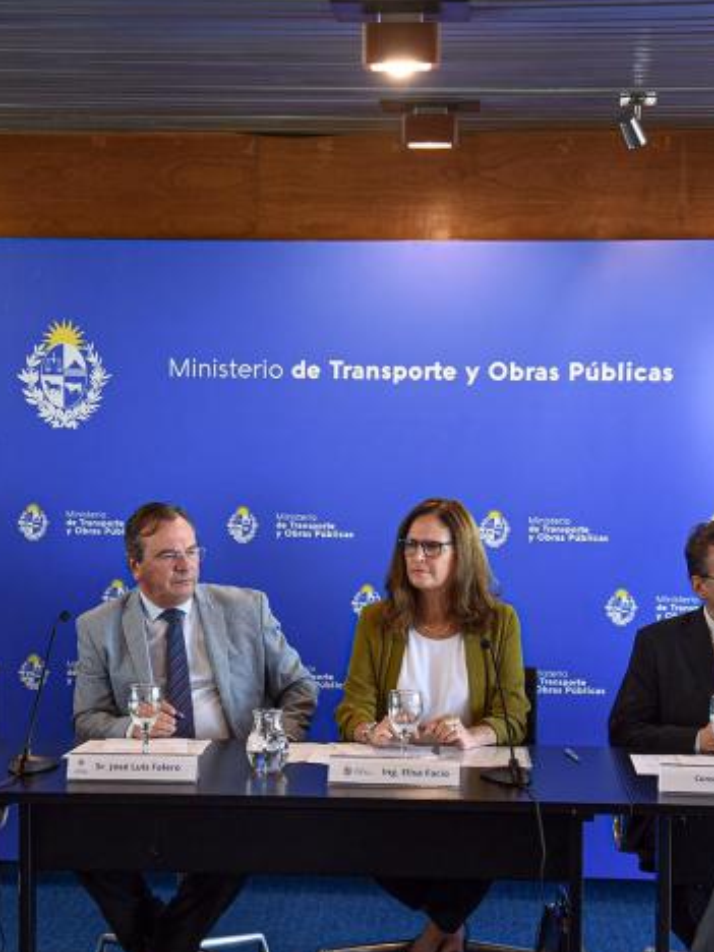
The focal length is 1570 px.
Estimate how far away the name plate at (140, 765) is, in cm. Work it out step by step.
Edges: (65, 766), (199, 769)
True size ≈ 30.7 cm
Apparent size = sqrt((199 - 65)^2 + (769 - 766)^2) = 134 px
Distance = focal length * true size / apparent size = 1570 * 30.7 / 134 = 359.7 cm
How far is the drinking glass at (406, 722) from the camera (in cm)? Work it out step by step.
Edges: (407, 688), (400, 748)
True size ≈ 14.8 cm
Apparent size = sqrt((407 - 400)^2 + (748 - 688)^2) = 60 px
Distance = focal length * true size / apparent size = 1570 * 14.8 / 60 = 387.3 cm
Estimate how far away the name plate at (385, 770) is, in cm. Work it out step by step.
Edges: (326, 772), (461, 772)
True size ≈ 30.7 cm
Apparent size = 461 - 326 = 135 px
Distance = focal length * true size / apparent size = 1570 * 30.7 / 135 = 357.0 cm
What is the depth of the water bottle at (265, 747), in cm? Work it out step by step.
Edges: (267, 708), (267, 776)
True size ≈ 15.7 cm
Apparent size = 776 - 708 = 68 px
Distance = focal length * true size / apparent size = 1570 * 15.7 / 68 = 362.5 cm
